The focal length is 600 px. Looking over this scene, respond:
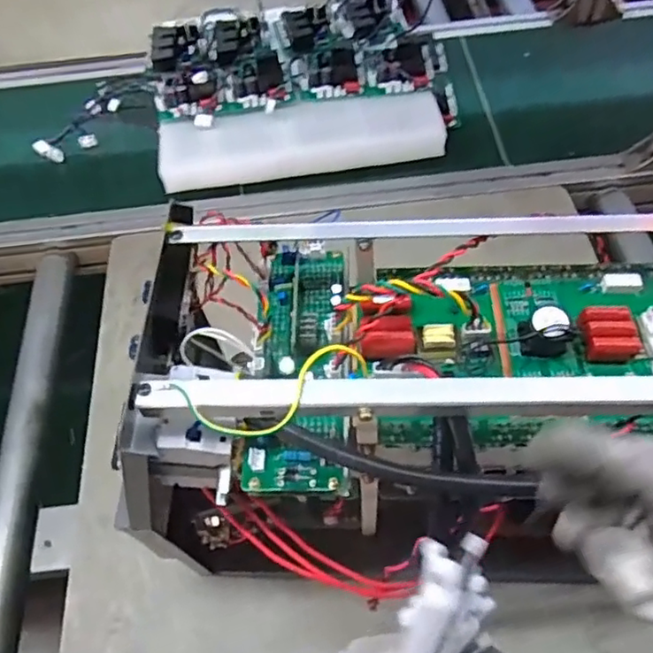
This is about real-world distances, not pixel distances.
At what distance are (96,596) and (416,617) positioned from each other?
407 mm

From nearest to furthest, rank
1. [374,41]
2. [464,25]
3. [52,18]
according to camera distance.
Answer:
[374,41], [464,25], [52,18]

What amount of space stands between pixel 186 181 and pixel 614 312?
57.3 cm

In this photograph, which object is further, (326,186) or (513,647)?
(326,186)

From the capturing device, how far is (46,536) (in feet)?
2.703

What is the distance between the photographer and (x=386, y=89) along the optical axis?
0.811 m

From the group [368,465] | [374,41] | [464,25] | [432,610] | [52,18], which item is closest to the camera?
[432,610]

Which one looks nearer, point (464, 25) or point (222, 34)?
point (222, 34)

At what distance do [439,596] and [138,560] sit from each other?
39.4 centimetres

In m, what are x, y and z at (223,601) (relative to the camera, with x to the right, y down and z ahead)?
(-0.094, 0.249, 0.542)

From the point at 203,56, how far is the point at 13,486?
2.046 ft

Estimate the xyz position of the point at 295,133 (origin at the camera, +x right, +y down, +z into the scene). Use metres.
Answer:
(-0.040, -0.251, 0.774)

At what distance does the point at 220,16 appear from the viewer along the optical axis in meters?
0.887

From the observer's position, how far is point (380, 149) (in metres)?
0.776

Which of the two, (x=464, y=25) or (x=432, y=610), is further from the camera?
(x=464, y=25)

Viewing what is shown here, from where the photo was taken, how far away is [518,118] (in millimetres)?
853

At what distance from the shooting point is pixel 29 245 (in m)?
0.815

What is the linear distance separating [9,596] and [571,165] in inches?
32.84

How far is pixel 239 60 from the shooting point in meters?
0.839

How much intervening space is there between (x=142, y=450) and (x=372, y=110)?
58.3 cm

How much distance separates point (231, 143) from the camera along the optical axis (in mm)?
774

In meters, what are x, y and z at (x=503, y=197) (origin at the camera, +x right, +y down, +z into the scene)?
(0.236, -0.171, 0.793)

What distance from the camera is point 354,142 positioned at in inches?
30.45
